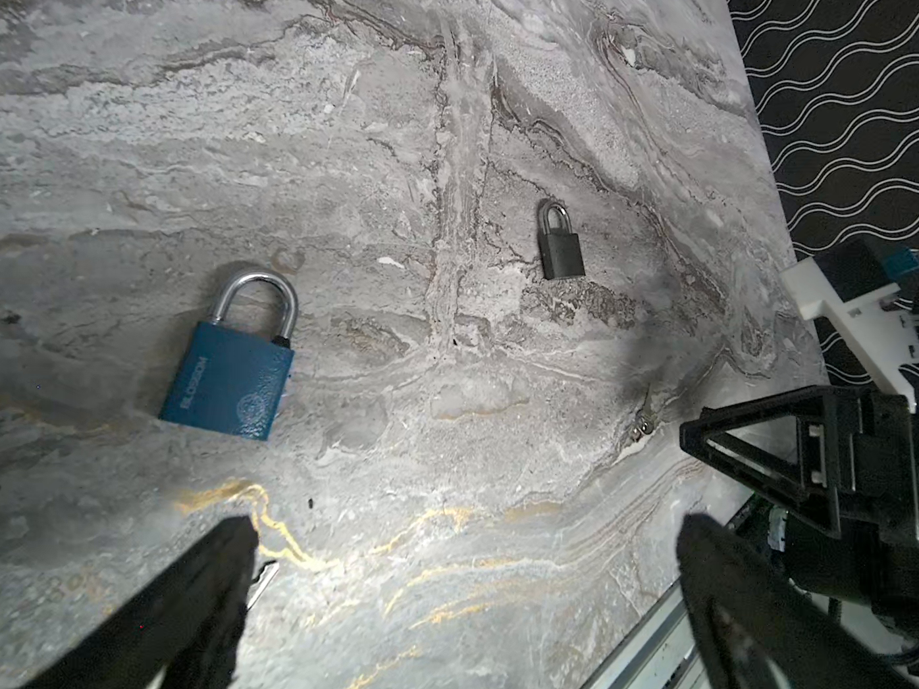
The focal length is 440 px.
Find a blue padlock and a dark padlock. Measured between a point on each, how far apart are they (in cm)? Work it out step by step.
Blue padlock: at (232, 374), depth ~ 16.5 cm
Dark padlock: at (561, 245), depth ~ 29.5 cm
Difference in the image plane ~ 16.1 cm
Depth difference = 29.5 - 16.5 = 13.0 cm
Straight-line distance = sqrt(difference in the image plane**2 + depth difference**2) = sqrt(16.1**2 + 13.0**2) = 20.7 cm
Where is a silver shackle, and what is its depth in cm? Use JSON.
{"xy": [253, 273], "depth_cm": 18.6}
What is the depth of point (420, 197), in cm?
24.7
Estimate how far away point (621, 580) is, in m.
0.29
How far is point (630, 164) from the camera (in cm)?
38.3
